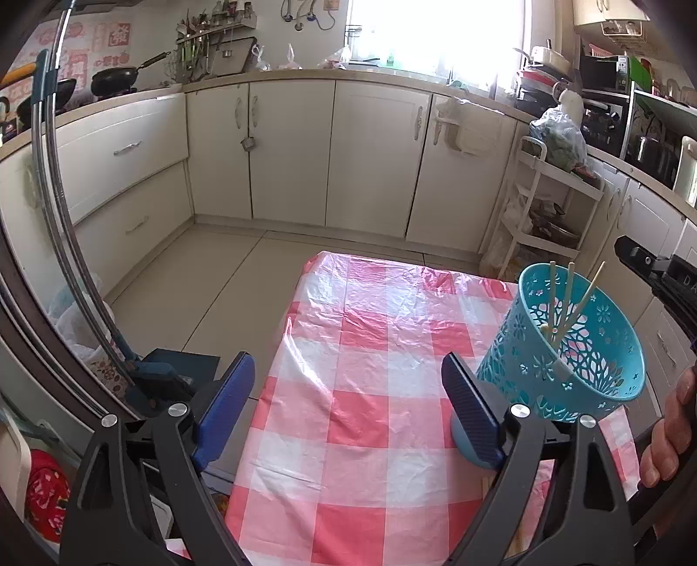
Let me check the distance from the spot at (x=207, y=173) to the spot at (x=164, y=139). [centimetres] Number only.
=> 30.4
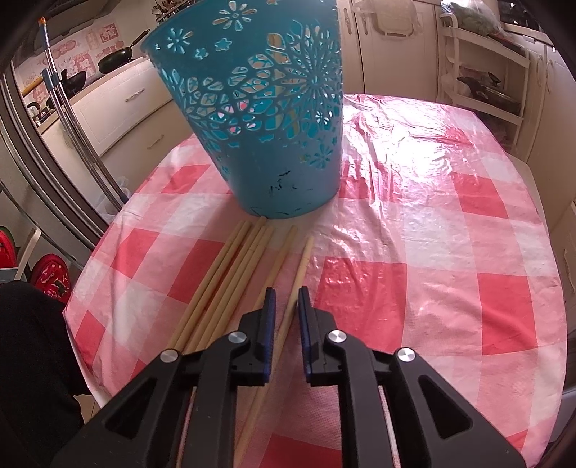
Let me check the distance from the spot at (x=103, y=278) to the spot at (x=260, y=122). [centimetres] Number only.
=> 22.4
